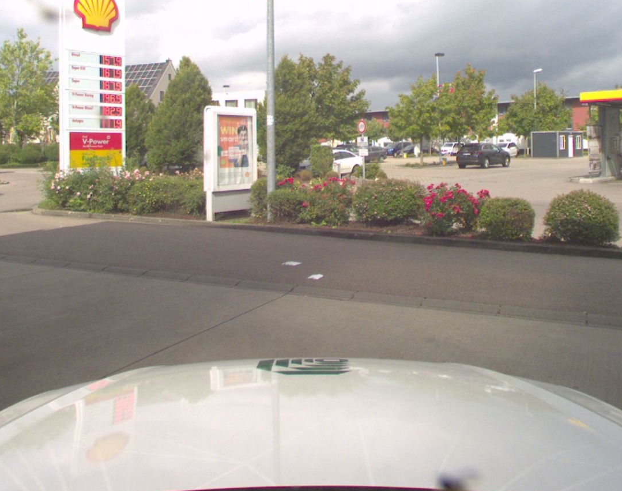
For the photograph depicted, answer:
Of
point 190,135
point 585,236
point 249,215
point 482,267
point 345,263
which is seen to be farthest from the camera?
point 190,135

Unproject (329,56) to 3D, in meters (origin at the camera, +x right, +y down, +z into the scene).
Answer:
(1.12, -11.06, 31.93)

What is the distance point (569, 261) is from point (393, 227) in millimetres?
3318

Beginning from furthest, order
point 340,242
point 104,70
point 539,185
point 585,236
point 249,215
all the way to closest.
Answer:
point 539,185
point 104,70
point 249,215
point 340,242
point 585,236

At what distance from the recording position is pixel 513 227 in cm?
890

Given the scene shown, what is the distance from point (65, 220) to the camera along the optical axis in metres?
13.7

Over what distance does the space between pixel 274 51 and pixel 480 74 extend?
3335cm

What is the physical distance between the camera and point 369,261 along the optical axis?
7946 mm

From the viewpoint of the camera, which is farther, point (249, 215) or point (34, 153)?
point (34, 153)

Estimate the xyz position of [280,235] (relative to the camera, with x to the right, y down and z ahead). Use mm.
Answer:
(-572, -211, 10498)

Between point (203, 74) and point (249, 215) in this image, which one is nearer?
point (249, 215)

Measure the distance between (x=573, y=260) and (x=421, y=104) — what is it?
101 ft

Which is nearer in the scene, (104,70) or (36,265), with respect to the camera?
(36,265)

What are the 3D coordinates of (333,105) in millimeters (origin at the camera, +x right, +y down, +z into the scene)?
(1191, -7364, 29009)

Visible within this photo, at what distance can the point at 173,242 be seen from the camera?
32.8ft

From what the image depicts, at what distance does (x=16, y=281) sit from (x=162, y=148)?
26142mm

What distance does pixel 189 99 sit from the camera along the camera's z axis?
3162cm

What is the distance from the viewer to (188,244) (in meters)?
9.63

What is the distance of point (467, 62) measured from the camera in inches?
1618

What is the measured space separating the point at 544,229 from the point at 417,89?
3035 centimetres

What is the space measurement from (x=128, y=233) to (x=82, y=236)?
86 centimetres

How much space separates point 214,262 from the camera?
806 centimetres

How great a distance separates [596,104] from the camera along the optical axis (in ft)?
75.2
